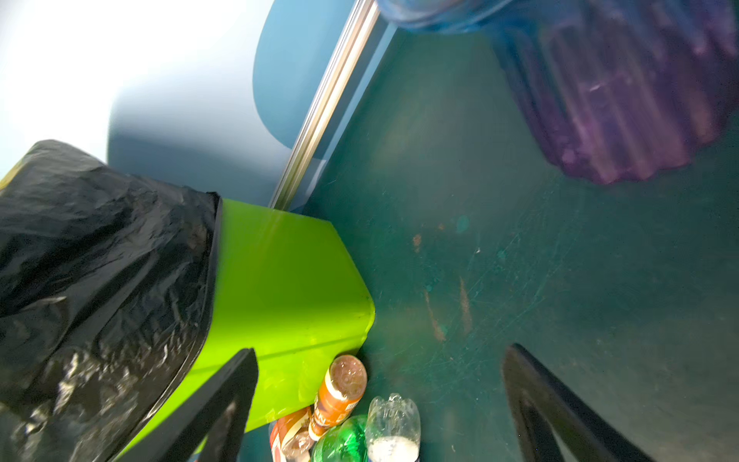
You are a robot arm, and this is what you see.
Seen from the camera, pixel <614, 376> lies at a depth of 7.5 inches.
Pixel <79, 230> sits 8.7 inches from the camera.
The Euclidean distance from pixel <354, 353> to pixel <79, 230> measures 13.6 inches.
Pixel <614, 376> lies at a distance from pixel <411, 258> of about 8.2 inches.
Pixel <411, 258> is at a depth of 13.8 inches.
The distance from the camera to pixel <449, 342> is 11.5 inches.
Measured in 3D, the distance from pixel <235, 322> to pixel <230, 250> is 3.7 inches.
